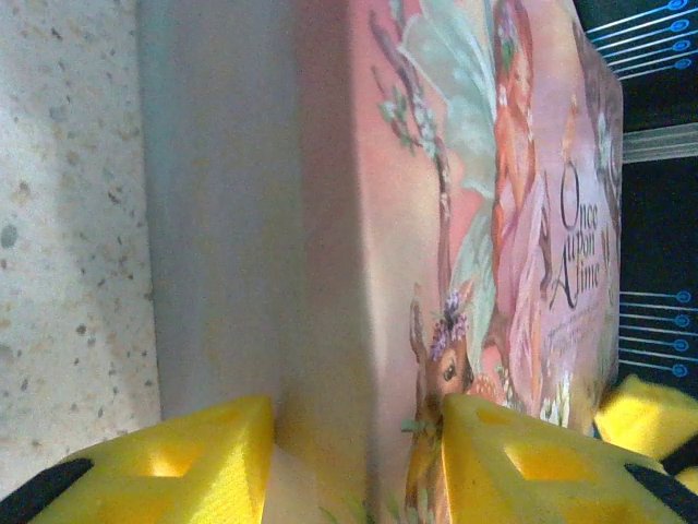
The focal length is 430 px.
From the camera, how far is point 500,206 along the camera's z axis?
0.108m

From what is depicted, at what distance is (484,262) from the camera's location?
0.101m

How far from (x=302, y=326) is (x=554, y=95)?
4.68 inches

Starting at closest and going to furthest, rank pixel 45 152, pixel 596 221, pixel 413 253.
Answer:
pixel 413 253
pixel 45 152
pixel 596 221

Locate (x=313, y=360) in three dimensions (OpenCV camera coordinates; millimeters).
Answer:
(-7, 18, 78)

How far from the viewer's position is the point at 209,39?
0.307 ft

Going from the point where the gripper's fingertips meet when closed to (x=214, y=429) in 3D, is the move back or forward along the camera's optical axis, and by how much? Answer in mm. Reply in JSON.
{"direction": "back", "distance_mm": 20}

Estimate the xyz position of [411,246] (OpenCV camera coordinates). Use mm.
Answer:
(11, -3, 78)

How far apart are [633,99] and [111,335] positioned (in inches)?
30.39

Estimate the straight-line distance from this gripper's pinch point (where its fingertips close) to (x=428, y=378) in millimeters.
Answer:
21

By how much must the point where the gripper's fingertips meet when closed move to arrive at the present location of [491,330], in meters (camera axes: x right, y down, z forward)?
(0.035, -0.017, 0.014)

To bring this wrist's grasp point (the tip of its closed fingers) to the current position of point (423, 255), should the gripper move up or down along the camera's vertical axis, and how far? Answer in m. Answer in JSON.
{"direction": "up", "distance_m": 0.035}

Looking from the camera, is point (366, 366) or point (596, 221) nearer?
point (366, 366)

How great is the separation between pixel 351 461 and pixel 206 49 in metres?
0.091

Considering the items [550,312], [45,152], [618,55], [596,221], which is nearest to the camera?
[45,152]

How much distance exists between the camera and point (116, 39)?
0.390 ft

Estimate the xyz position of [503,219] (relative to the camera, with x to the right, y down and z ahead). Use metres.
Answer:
(0.040, -0.011, 0.109)

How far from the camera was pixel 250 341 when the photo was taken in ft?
0.299

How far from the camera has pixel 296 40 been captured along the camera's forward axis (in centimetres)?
7.5

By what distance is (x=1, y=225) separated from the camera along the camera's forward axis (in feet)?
0.333

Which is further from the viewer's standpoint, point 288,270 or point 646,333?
point 646,333

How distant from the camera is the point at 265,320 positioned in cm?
8.7

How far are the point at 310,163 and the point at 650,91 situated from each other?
2.435ft

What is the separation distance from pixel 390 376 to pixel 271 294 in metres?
0.029

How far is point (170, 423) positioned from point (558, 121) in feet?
0.482

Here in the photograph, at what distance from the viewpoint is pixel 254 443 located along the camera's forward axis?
0.251ft
